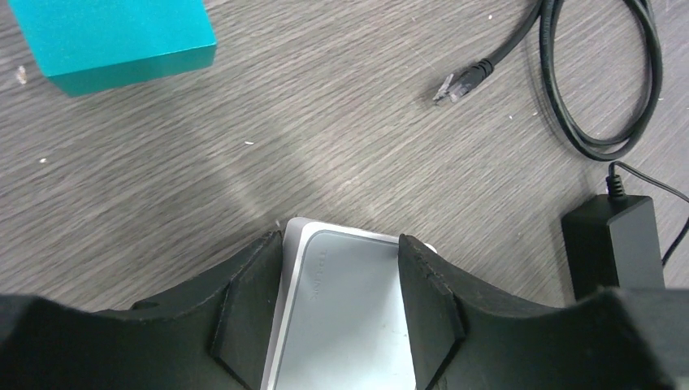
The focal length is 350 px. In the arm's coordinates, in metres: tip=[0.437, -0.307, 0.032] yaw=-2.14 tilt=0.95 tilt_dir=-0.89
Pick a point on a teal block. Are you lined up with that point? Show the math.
Teal block: pixel (106, 44)
Spot straight below the gripper: (338, 239)
Gap right in the image ≈ -0.082 m
Gap up in the image ≈ 0.063 m
Image right, in the arm's axes = (cos(yaw), sin(yaw)) = (cos(-2.14), sin(-2.14)) = (-0.539, -0.842)
Image up, in the arm's axes = (-sin(yaw), cos(yaw)) = (0.842, -0.539)
Move = gap right × image right + gap up × image up = -0.082 × (-0.539, -0.842) + 0.063 × (0.842, -0.539) = (0.097, 0.035) m
Goal = tip + move = (0.437, -0.307) + (0.097, 0.035) = (0.534, -0.272) m
Distance to move = √(0.097² + 0.035²) = 0.103 m
Lined up (within 0.02 m)? 0.103 ≥ 0.02, so no
